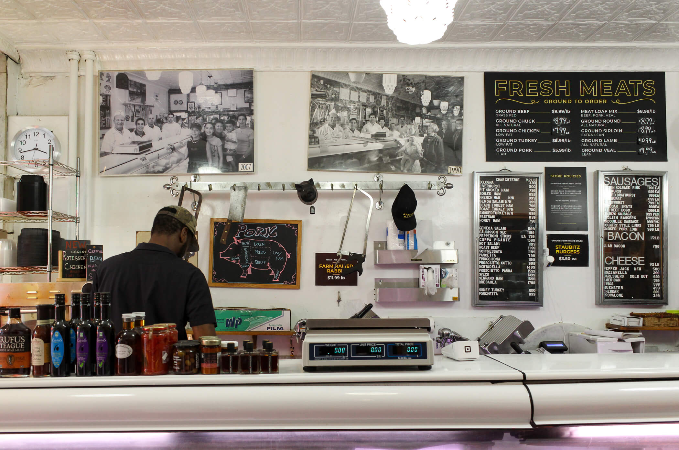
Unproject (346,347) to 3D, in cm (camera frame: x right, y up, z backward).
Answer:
(2, -40, -155)

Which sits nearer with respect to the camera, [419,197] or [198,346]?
[198,346]

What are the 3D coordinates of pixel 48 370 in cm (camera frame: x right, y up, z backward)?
(-96, -48, -155)

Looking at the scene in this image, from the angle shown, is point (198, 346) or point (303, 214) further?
point (303, 214)

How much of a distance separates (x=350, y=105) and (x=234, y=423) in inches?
122

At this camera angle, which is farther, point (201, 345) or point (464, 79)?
point (464, 79)

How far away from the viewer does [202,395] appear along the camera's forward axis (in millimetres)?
1416

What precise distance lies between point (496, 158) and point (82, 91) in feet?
11.7

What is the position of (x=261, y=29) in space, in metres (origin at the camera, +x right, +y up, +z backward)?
(-0.61, 1.53, -3.71)

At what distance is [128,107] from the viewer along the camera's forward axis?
4.03 meters

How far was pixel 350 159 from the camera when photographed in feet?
13.2

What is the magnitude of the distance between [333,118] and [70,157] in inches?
86.9

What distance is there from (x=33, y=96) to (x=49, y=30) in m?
0.64

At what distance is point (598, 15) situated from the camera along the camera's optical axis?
3.51 meters

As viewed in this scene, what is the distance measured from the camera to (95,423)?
1411mm

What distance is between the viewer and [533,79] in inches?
160

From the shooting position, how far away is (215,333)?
107 inches

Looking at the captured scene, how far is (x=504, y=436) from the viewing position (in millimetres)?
1497

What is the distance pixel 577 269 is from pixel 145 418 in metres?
3.65

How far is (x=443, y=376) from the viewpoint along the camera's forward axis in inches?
59.0

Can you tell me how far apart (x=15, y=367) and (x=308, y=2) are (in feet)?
9.23
